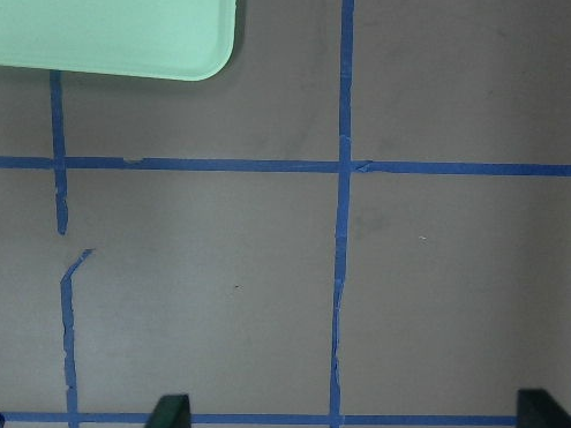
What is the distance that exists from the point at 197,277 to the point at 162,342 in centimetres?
6.9

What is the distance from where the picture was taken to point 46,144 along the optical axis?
0.46 metres

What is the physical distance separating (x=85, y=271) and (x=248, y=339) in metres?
0.16

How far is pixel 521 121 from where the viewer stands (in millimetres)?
449

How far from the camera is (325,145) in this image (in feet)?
1.50

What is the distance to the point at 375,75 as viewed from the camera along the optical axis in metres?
0.45

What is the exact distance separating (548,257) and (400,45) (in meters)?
0.23

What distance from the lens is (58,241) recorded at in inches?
18.77

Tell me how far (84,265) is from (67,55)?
178 mm

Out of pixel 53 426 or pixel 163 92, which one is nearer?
pixel 163 92

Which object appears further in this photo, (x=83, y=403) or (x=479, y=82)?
(x=83, y=403)

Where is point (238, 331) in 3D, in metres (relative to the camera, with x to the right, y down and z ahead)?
(-0.043, 0.106, 0.487)

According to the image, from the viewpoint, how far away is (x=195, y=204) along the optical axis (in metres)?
0.47

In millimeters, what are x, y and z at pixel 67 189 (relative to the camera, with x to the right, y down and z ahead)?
(-187, -21, 469)

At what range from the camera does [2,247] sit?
479mm

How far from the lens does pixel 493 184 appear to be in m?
0.46

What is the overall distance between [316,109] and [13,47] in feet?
0.83

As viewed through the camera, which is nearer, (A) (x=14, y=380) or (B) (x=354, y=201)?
(B) (x=354, y=201)

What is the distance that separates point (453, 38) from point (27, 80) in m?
0.36

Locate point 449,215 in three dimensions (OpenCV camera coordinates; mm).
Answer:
(144, 1, 464)

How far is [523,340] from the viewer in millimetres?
483
